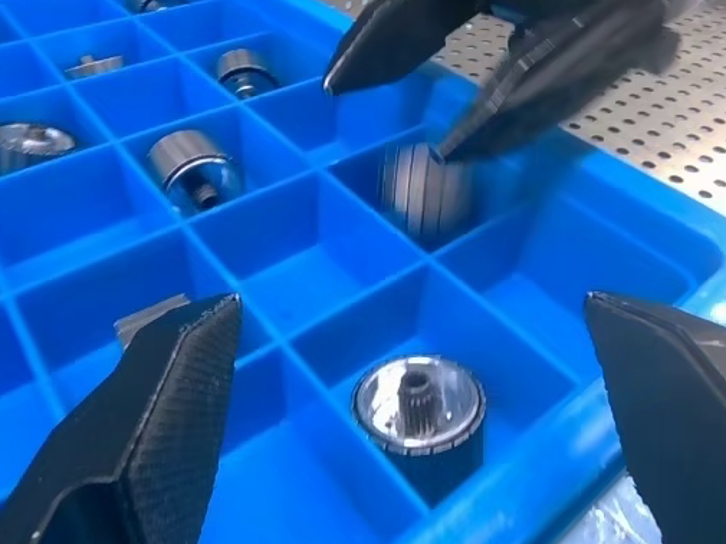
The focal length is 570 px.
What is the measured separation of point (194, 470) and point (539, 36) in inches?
5.40

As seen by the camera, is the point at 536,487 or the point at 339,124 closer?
the point at 536,487

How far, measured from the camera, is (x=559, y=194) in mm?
186

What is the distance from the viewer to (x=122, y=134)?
0.824 feet

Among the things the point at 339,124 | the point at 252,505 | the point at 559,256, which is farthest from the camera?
the point at 339,124

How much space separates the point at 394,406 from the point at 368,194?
9.8 centimetres

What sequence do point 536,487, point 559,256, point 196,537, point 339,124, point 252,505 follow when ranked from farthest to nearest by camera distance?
1. point 339,124
2. point 559,256
3. point 252,505
4. point 536,487
5. point 196,537

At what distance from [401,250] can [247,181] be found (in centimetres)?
8.9

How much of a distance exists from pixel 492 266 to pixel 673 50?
0.285ft

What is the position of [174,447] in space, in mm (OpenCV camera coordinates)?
(-24, 22, 71)

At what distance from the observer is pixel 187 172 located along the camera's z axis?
20.4cm

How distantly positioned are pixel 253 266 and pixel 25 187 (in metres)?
0.083

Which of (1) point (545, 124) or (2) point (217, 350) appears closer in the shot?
(2) point (217, 350)

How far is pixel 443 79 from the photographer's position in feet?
0.711

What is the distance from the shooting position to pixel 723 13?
48.4 cm

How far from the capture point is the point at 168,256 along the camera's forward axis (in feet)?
0.577

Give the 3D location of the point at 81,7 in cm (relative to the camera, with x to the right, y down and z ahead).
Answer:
(-15.8, -14.9, 30.4)

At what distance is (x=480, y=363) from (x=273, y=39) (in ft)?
0.653

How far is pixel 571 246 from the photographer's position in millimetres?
188

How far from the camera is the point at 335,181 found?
0.196 metres

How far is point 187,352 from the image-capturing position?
0.253 ft

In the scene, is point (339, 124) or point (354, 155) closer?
point (354, 155)

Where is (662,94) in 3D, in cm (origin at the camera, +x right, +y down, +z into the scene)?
(19.8, -11.9, 36.8)
